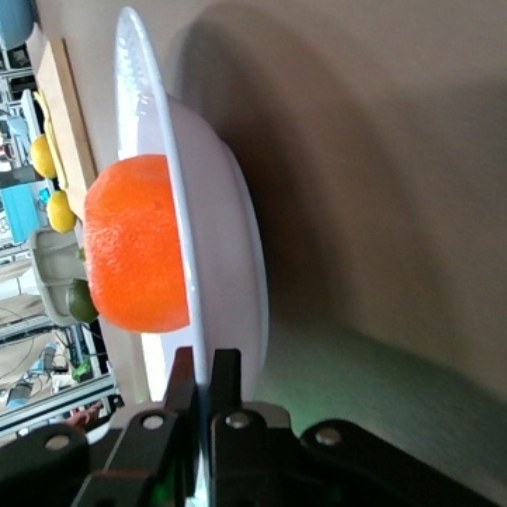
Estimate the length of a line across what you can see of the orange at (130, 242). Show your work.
Real size ≈ 6.8 cm
Edges: (120, 162), (142, 332)
Size in pixels = sqrt((142 - 120)^2 + (332 - 162)^2) = 171 px
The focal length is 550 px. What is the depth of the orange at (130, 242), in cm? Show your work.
Distance = focal length * real size / size in pixels = 550 * 6.8 / 171 = 21.9 cm
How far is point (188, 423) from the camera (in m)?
0.126
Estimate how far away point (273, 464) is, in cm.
9.7
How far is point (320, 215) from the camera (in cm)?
18.0
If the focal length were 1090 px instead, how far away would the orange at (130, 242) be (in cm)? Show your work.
Distance = focal length * real size / size in pixels = 1090 * 6.8 / 171 = 43.3 cm
